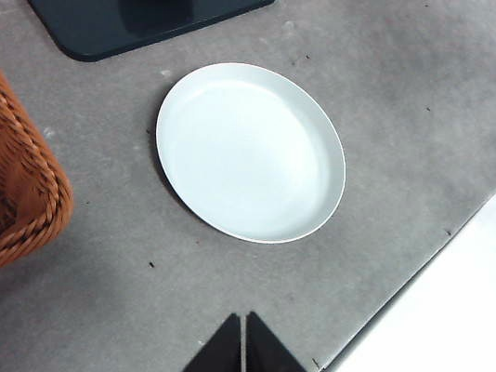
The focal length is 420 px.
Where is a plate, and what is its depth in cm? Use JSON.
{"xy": [251, 150], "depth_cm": 40.7}
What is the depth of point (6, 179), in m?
0.300
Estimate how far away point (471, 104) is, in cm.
55.8
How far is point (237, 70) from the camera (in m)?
0.419
